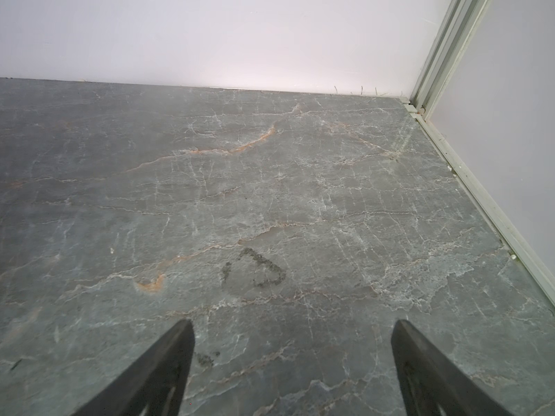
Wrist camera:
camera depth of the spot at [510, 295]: 18.3 centimetres
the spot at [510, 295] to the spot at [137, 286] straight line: 29.5 centimetres
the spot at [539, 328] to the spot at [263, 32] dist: 42.7 centimetres
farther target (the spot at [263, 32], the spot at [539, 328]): the spot at [263, 32]
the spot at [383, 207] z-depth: 23.6 centimetres
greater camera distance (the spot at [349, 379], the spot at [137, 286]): the spot at [137, 286]
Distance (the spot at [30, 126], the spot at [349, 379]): 42.2 centimetres
